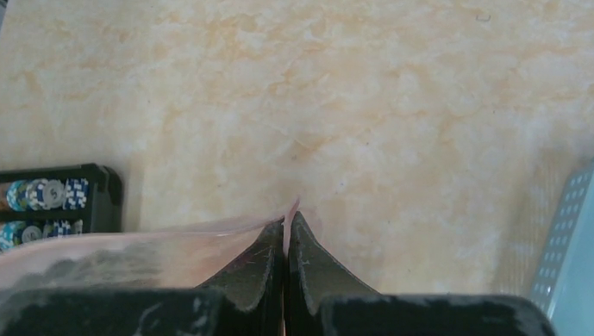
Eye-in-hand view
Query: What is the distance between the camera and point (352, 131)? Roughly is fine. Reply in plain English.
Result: Somewhere near 43 centimeters.
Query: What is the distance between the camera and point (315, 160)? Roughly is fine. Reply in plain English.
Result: Somewhere near 44 centimeters.
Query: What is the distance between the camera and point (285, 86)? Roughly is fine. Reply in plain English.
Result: Somewhere near 47 centimeters.
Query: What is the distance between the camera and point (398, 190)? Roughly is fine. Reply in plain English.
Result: Somewhere near 41 centimeters.
